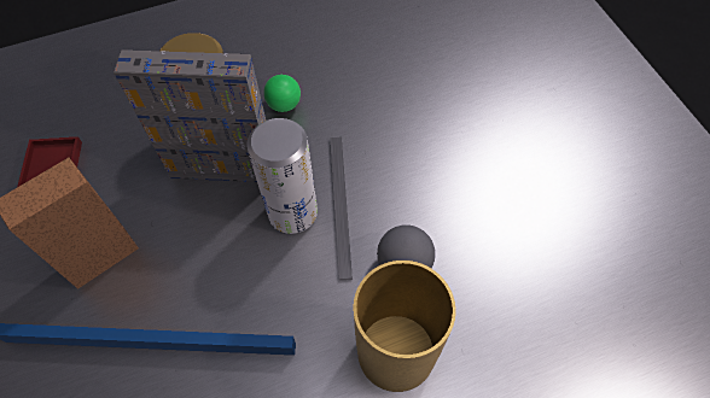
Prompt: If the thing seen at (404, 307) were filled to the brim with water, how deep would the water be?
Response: 12 centimetres

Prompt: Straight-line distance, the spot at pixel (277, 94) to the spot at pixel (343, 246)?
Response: 19 centimetres

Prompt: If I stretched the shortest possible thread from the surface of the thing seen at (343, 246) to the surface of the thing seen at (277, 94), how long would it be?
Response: 6 centimetres

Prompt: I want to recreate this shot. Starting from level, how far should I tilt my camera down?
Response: 60°

